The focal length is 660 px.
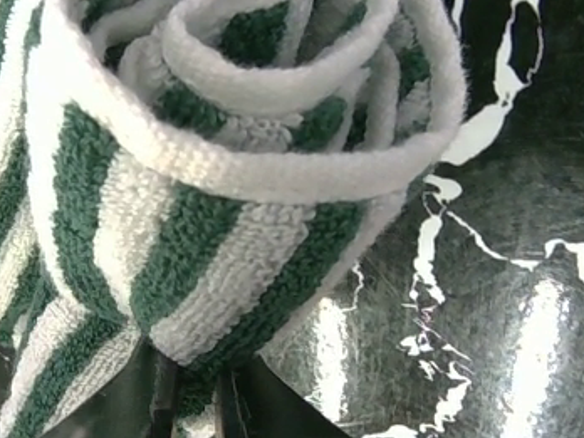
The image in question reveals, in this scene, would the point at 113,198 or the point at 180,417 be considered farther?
the point at 180,417

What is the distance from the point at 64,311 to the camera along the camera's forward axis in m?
0.147

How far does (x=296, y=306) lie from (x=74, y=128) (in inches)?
1.83

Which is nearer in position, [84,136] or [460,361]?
[84,136]

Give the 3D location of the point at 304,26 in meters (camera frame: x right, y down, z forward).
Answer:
(0.002, -0.030, 0.105)

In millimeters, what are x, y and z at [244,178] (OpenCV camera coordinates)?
(-7, -6, 92)

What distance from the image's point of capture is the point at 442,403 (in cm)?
18.7

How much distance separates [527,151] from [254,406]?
78 millimetres

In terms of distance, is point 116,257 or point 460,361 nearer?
point 116,257

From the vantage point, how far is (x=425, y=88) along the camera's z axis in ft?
0.346

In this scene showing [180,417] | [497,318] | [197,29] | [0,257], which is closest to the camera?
[197,29]

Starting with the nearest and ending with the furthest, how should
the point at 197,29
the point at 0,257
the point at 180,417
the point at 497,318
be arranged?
the point at 197,29 → the point at 180,417 → the point at 497,318 → the point at 0,257

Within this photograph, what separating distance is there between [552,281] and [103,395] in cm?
10.3

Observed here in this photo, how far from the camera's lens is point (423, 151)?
9.9cm

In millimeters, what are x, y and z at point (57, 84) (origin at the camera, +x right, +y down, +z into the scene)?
(-36, -21, 99)

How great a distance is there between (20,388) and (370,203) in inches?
4.47

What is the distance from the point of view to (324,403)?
207mm

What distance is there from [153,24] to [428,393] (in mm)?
130

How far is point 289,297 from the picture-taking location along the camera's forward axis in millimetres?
109

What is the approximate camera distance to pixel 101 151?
0.326 feet

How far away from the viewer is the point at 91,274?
0.118 m

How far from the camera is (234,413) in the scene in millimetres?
93

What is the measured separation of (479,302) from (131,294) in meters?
0.087
